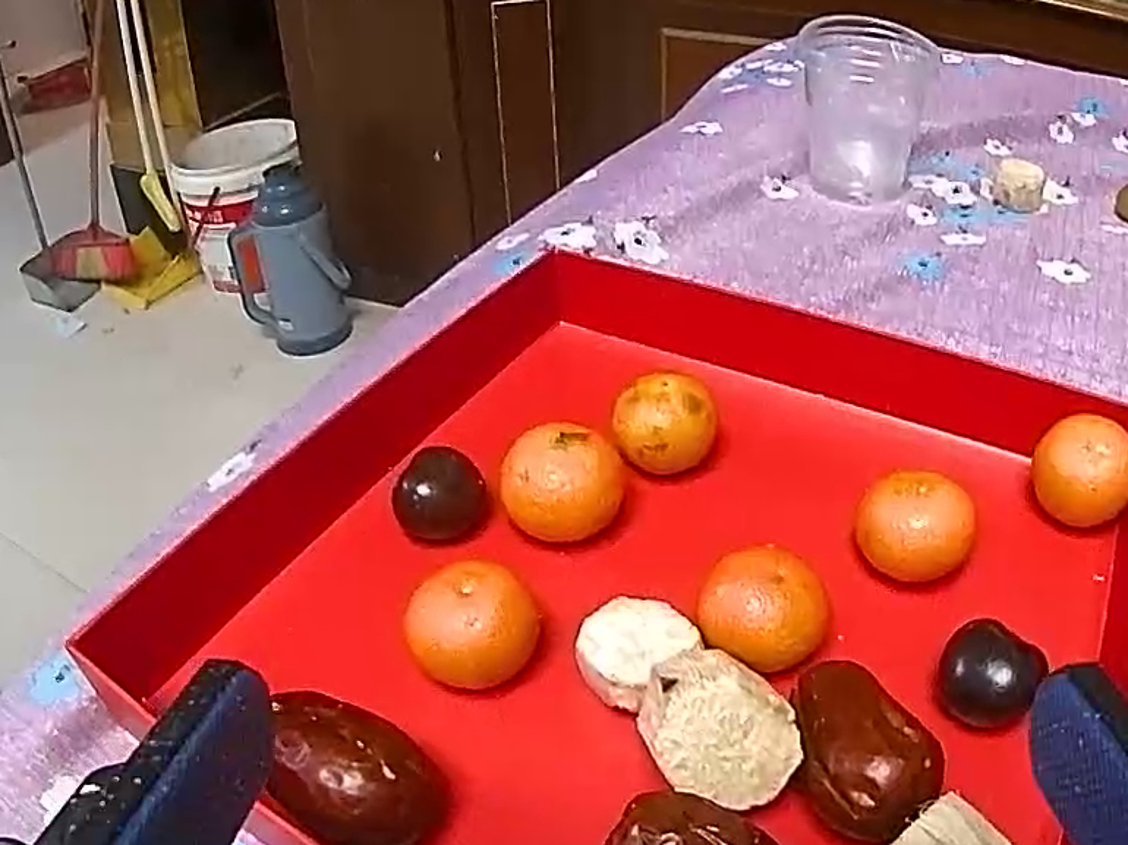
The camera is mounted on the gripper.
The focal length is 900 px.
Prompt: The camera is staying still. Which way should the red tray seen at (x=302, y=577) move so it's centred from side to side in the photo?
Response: right

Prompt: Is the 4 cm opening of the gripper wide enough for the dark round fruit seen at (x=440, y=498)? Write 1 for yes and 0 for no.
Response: 1

